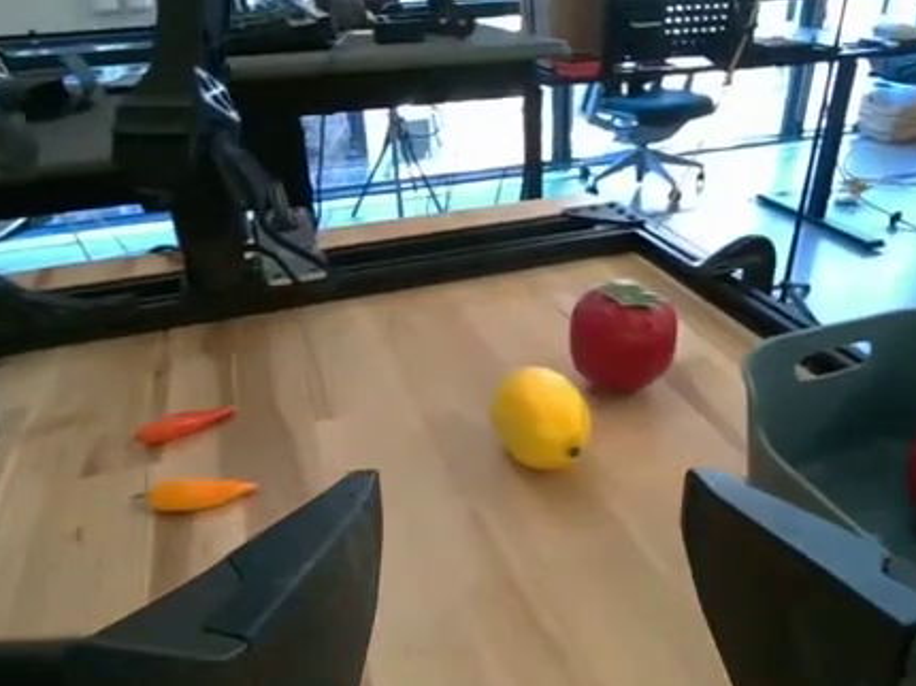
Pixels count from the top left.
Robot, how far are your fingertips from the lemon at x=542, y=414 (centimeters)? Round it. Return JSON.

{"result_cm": 25}

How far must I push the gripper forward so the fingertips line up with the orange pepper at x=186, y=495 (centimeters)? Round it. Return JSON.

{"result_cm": 22}

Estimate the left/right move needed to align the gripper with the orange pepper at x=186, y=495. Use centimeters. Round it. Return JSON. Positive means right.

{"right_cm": -16}

